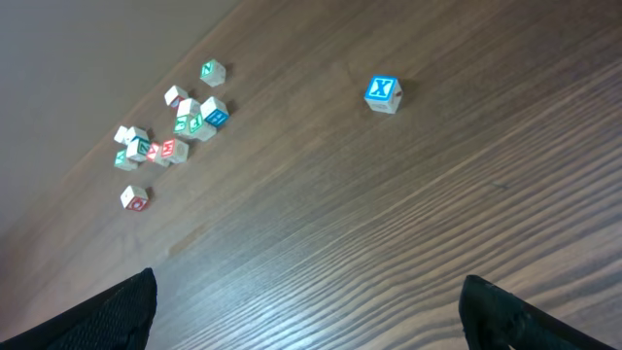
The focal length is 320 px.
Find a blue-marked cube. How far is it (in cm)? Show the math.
Location: (383, 95)
Endpoints: (378, 110), (389, 76)
Apparent size = sqrt((389 - 378)^2 + (110 - 76)^2) = 36 px
Actual size ≈ 3.9 cm
Depth = focal length * actual size / apparent size = 320 * 3.9 / 36 = 34.7 cm
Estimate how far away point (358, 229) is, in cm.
34.4
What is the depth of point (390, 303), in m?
0.305
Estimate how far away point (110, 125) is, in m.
0.705
